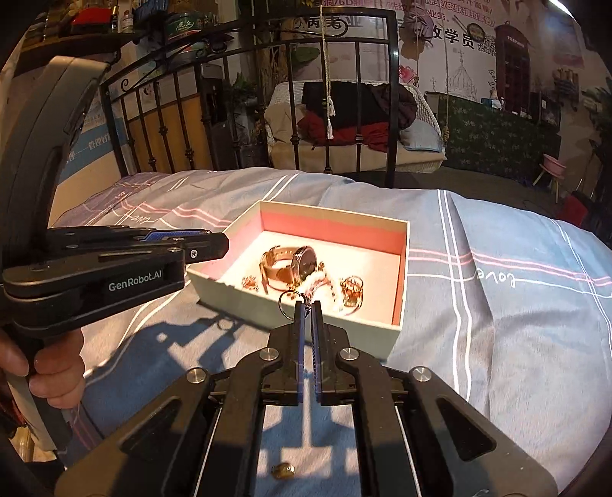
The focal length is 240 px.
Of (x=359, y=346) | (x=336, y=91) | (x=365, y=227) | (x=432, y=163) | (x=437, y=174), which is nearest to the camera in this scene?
(x=359, y=346)

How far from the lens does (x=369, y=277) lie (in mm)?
252

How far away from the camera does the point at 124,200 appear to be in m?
0.476

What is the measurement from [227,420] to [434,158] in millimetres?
1443

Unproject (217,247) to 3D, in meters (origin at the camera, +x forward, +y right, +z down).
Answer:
(0.151, -0.059, 0.000)

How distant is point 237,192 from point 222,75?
1.321m

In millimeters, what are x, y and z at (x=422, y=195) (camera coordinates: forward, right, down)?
(385, 214, -94)

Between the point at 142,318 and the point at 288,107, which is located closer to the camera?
the point at 142,318

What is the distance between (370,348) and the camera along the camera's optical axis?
167 mm

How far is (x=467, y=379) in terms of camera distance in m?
0.135

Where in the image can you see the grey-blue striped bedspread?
(497, 344)

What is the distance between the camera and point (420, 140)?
116.4 cm

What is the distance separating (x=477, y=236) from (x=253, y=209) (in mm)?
323

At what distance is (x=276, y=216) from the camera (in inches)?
12.46

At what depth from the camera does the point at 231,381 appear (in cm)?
6.3

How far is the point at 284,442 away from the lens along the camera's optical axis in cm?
11.9

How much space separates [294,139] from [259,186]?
1.469ft

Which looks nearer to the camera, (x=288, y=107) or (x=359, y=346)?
(x=359, y=346)
